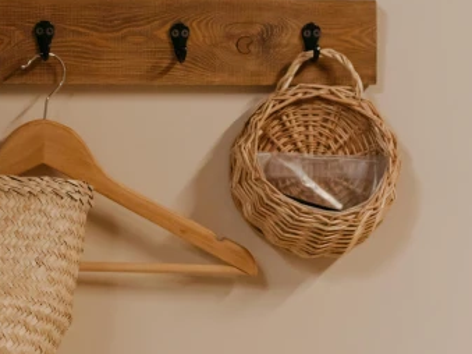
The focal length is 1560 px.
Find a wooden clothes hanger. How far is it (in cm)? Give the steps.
Pixel: (88, 169)
Opposite edges: (16, 130), (255, 272)
Apparent span = sqrt((255 - 16)^2 + (272 - 130)^2) = 278 px
True span ≈ 28.5 cm
Depth = focal length * true span / apparent span = 1560 * 28.5 / 278 = 159.9 cm
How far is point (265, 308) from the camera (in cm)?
164.5
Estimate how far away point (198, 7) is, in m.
1.634
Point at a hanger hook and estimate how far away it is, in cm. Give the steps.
Pixel: (57, 85)
Opposite edges: (46, 117), (49, 52)
Apparent span = sqrt((49 - 46)^2 + (117 - 52)^2) = 65 px
True span ≈ 6.8 cm
Depth = focal length * true span / apparent span = 1560 * 6.8 / 65 = 163.2 cm
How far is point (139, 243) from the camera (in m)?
1.645
